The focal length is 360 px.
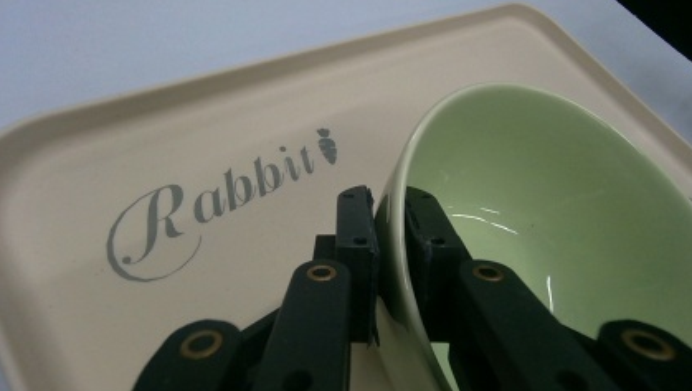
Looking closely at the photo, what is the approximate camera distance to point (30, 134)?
117 mm

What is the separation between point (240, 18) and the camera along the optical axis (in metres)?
0.192

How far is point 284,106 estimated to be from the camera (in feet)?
0.555

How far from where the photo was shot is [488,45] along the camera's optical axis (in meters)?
0.261

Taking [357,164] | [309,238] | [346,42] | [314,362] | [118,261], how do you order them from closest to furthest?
[314,362], [118,261], [309,238], [357,164], [346,42]

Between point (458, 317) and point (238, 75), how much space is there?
0.137m

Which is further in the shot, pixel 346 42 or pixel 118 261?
pixel 346 42

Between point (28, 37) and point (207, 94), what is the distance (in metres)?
0.074

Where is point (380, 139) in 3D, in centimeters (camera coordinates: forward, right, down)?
(18.0, 1.7, -2.8)

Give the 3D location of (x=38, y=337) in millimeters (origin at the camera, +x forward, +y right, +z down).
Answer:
(98, -85, 39)

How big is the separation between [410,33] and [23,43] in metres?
0.191

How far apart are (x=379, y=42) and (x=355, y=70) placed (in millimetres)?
25

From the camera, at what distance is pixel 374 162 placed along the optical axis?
0.171 meters

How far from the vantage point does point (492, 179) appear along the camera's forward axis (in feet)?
0.430

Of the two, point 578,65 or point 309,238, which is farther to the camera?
point 578,65

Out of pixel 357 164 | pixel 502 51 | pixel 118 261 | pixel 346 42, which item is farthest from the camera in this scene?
pixel 502 51

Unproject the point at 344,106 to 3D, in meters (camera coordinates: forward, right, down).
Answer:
(0.182, -0.001, -0.045)

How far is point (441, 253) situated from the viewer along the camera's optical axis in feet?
0.238

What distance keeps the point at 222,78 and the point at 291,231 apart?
74 millimetres

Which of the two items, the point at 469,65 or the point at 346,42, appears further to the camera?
the point at 469,65

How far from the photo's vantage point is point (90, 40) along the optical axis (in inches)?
6.08

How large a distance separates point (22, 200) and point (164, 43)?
0.092 meters

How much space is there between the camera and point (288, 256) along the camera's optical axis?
134 millimetres
